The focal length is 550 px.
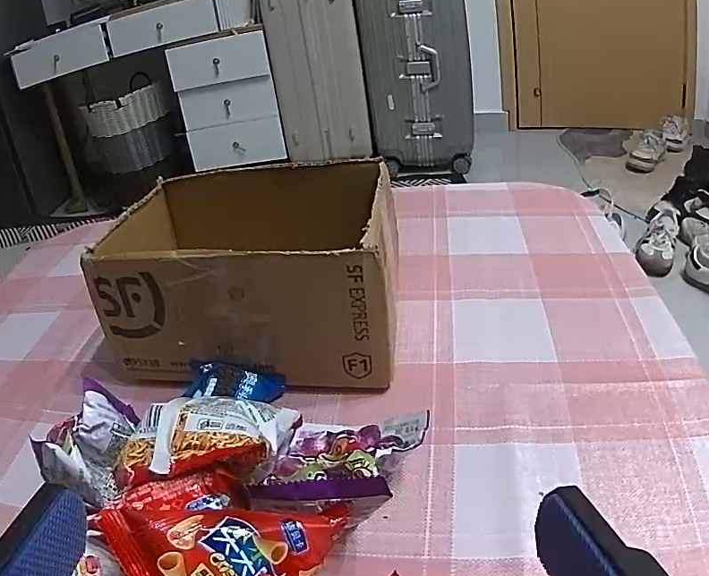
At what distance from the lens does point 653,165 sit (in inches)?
79.84

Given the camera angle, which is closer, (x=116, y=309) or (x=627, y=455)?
(x=627, y=455)

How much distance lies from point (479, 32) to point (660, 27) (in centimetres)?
96.0

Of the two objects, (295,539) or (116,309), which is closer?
(295,539)

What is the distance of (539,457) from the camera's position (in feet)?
1.072

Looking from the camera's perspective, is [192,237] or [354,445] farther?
[192,237]

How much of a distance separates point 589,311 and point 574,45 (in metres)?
2.400

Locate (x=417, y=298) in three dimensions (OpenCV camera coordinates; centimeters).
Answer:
(5.6, 0.9, 48.9)

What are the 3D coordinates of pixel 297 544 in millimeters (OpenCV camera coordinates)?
(-25, 117, 231)

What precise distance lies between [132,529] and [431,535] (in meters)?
0.165

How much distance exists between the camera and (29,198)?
2.281 m

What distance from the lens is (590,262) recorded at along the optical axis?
1.692 feet

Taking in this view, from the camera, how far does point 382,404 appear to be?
14.94 inches

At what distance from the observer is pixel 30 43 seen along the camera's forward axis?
1.878 meters

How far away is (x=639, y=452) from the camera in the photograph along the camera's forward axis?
31.9 cm

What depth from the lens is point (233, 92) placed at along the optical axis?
2.077m

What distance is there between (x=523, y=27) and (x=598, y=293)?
2.296 meters

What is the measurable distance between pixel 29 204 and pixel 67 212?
8.03 inches

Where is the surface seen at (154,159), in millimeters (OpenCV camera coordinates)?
(-860, -575, 2246)

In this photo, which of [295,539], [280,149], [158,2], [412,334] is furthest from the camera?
[280,149]

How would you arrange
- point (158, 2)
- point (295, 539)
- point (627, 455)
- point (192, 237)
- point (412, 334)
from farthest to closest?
1. point (158, 2)
2. point (192, 237)
3. point (412, 334)
4. point (627, 455)
5. point (295, 539)

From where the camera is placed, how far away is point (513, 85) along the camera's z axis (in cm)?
247.3

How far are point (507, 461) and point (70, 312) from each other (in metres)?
0.461
